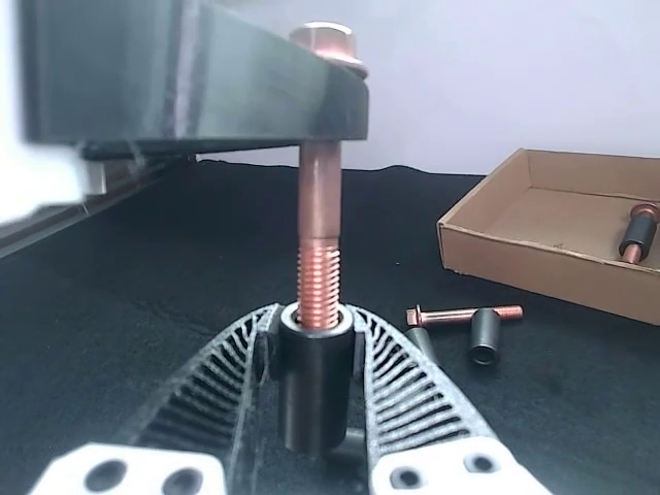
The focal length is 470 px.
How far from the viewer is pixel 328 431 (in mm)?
127

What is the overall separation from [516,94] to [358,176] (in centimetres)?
23.2

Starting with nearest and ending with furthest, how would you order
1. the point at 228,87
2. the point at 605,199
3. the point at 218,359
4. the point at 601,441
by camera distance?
the point at 228,87
the point at 218,359
the point at 601,441
the point at 605,199

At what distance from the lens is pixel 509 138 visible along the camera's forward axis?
0.477m

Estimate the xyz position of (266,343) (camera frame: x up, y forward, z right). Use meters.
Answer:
(-0.027, 0.120, -0.016)

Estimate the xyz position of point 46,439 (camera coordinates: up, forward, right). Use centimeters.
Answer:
(-13.8, 32.3, -19.4)

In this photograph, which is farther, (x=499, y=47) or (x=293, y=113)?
(x=499, y=47)

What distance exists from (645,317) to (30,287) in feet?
1.997

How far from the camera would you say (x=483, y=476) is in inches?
2.98

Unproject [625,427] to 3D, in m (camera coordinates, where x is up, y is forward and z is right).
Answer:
(-0.098, 0.243, 0.155)

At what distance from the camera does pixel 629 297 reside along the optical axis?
289mm

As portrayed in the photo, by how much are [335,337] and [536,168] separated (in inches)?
16.12

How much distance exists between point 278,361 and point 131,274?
0.447 meters

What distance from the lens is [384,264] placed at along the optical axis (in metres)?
0.429

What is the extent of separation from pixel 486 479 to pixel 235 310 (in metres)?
0.349

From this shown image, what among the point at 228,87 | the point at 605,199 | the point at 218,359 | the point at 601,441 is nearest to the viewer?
the point at 228,87

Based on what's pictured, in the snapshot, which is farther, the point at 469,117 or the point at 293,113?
the point at 469,117

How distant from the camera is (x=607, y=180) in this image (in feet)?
1.376

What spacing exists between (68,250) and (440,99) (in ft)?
1.694

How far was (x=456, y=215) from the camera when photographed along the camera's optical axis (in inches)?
15.20

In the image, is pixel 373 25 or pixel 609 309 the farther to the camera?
pixel 373 25

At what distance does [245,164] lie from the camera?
775 millimetres

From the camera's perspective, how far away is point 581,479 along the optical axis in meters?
0.227
